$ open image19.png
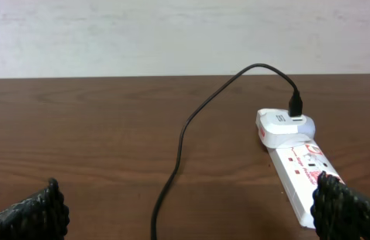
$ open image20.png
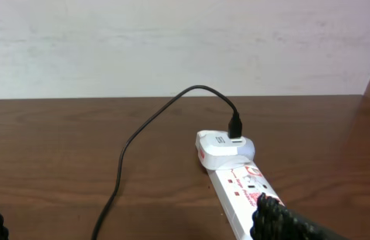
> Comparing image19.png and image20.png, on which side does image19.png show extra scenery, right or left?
left
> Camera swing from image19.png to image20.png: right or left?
right
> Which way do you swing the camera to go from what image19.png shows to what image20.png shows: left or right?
right
